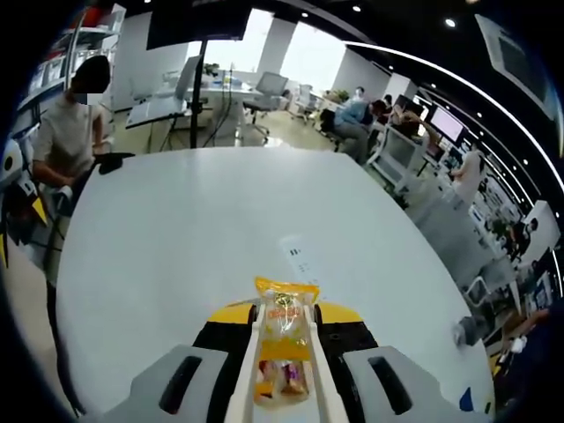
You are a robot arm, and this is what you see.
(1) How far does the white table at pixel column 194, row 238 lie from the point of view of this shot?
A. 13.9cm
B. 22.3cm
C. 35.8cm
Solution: C. 35.8cm
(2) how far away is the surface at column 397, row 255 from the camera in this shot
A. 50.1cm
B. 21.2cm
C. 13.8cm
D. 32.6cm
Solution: A. 50.1cm
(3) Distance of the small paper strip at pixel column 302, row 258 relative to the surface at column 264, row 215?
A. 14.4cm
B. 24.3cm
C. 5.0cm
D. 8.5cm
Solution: A. 14.4cm
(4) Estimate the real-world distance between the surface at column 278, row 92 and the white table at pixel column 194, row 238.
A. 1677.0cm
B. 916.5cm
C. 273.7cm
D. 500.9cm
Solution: C. 273.7cm
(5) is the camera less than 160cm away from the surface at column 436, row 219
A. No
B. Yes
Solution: B. Yes
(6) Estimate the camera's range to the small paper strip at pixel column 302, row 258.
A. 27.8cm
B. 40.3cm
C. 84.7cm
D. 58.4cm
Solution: B. 40.3cm
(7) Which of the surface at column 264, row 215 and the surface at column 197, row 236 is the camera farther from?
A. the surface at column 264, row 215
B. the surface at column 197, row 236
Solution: A. the surface at column 264, row 215
